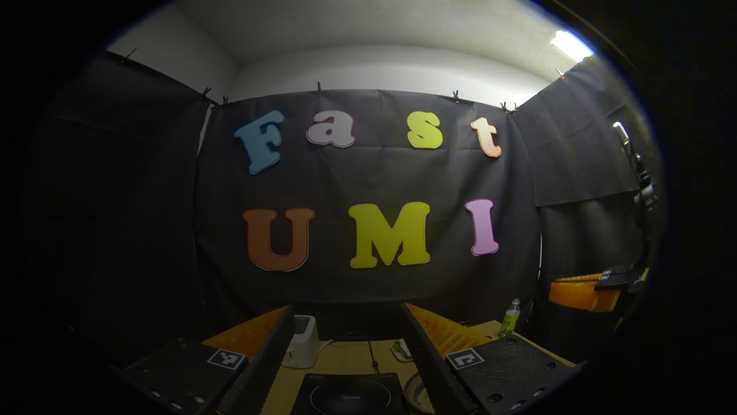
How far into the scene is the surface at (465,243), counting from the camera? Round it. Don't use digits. eighty-four centimetres
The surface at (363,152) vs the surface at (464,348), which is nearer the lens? the surface at (464,348)
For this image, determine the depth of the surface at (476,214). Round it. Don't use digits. eighty-six centimetres
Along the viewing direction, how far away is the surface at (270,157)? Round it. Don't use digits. eighty-three centimetres
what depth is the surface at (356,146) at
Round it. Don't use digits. eighty-eight centimetres
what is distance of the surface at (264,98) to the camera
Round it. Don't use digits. eighty-eight centimetres
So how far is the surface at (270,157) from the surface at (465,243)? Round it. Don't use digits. ninety-five centimetres
